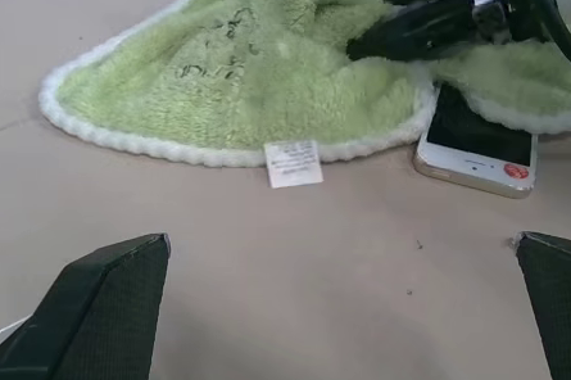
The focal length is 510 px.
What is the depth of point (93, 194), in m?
0.216
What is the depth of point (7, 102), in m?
0.258
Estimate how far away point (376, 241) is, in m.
0.205
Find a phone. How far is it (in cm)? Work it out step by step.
Pixel: (465, 149)
Edges: (430, 127), (535, 169)
Apparent size = √((535 - 430)² + (169 - 127)²) = 113 px
Actual size ≈ 5.2 cm
Distance from the camera = focal length × actual size / apparent size = 510 × 5.2 / 113 = 23.5 cm
